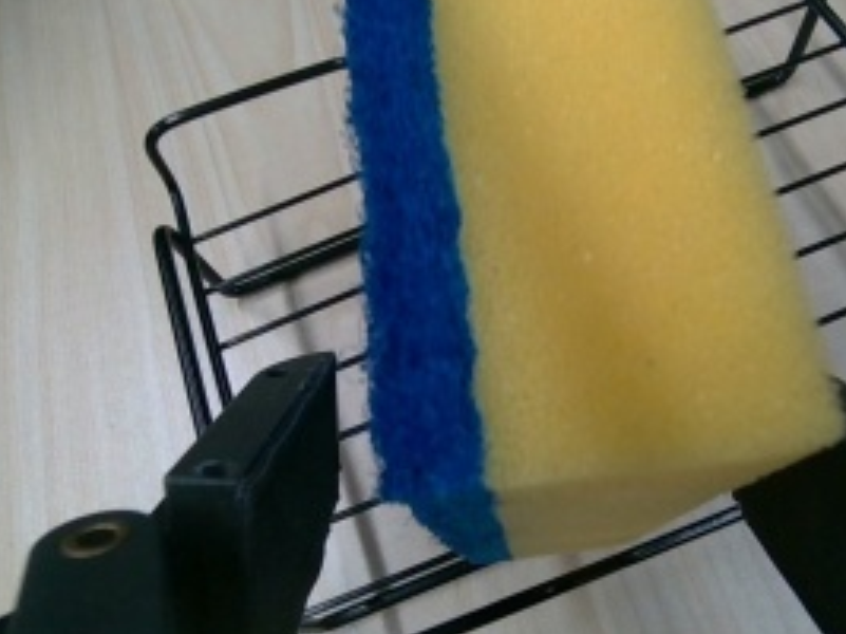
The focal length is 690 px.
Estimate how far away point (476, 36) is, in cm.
6.3
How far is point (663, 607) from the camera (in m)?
0.17
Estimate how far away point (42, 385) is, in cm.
22.2
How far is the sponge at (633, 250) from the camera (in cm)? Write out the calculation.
Real size ≈ 3.4 cm
Edges: (364, 268), (784, 240)
Size in the image = √((784 - 364)² + (268 - 240)²) = 421 px
Distance from the camera = focal length × real size / size in the image = 690 × 3.4 / 421 = 5.6 cm
